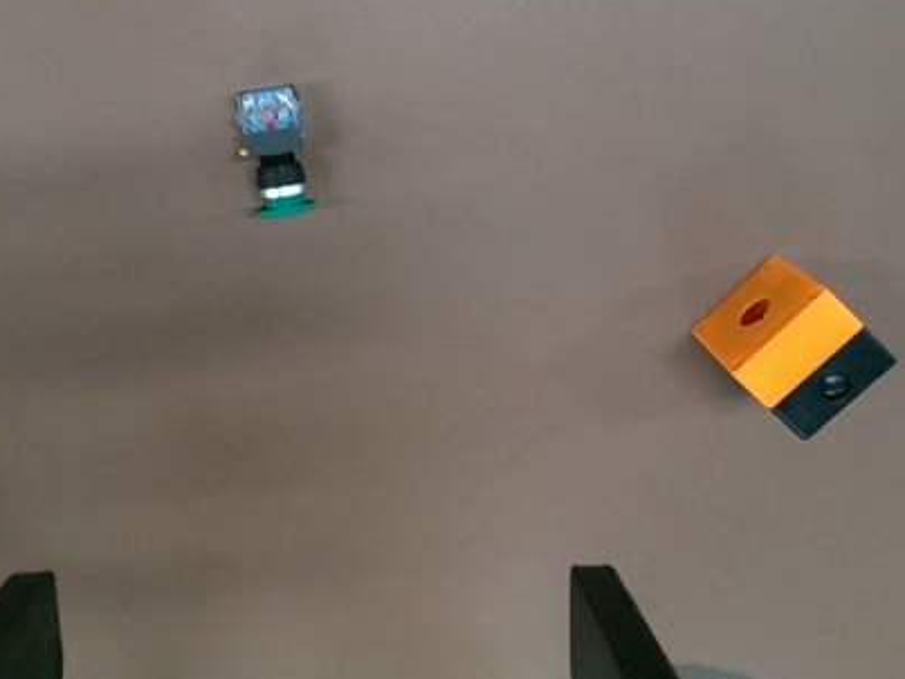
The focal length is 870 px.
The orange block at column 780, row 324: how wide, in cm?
That'd be about 6.9 centimeters.
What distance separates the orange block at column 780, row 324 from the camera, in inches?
The camera is 19.7 inches from the orange block at column 780, row 324.
